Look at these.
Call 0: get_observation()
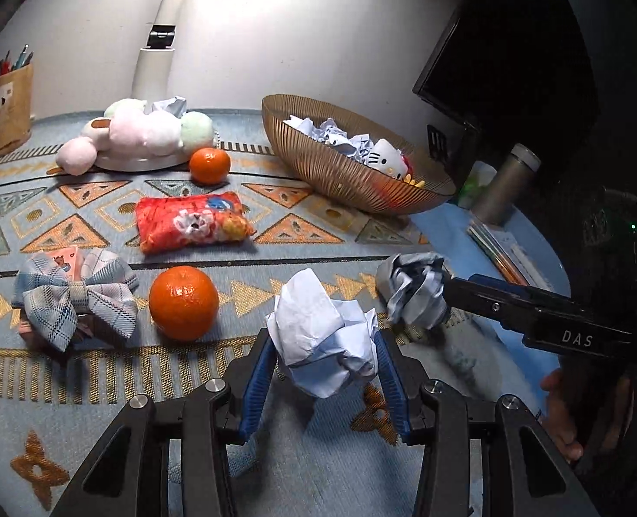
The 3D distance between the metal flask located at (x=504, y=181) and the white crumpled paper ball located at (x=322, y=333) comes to 54.8 centimeters.
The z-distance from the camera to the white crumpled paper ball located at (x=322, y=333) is 9.7 centimeters.
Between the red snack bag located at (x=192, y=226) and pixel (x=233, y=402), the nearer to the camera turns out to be pixel (x=233, y=402).
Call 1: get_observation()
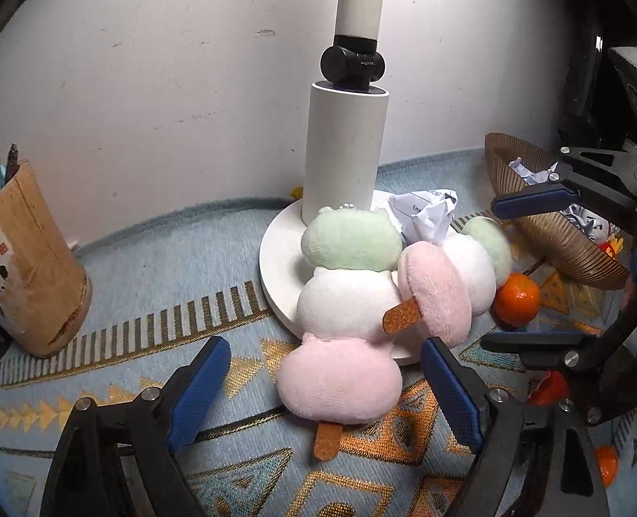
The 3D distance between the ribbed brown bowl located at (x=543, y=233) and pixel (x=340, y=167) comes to 18.7 centimeters.
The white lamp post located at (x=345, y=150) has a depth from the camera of 14.3 centimeters.
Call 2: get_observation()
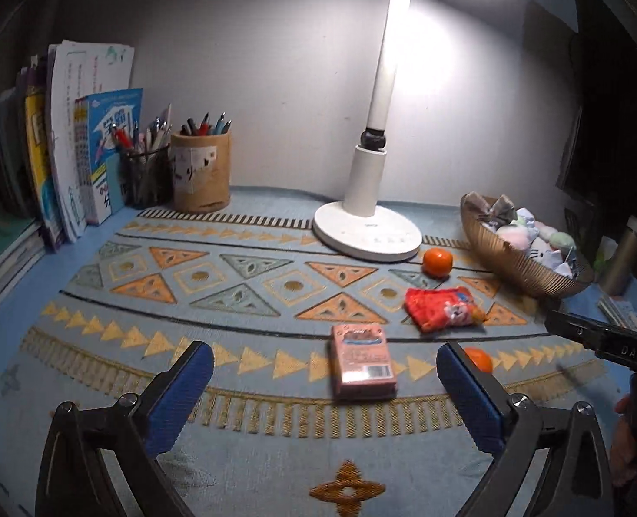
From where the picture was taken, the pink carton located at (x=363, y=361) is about 17.7 centimeters away.
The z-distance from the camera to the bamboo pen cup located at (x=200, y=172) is 34.6 centimeters.
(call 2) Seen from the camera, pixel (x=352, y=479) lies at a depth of 12.0 centimeters.
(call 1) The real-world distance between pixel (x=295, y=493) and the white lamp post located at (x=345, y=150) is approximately 18.3 centimeters.
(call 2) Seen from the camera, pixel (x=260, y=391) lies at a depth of 16.8 centimeters.
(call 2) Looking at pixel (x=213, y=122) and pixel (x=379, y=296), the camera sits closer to pixel (x=379, y=296).
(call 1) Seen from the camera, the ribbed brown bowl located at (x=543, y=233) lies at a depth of 17.1 centimeters.
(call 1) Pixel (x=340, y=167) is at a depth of 15.0 centimeters.
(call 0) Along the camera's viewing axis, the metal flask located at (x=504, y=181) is 44.0 centimeters out.
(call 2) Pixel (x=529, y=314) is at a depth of 26.9 centimeters.
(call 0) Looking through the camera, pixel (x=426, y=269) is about 18.3 centimeters away.
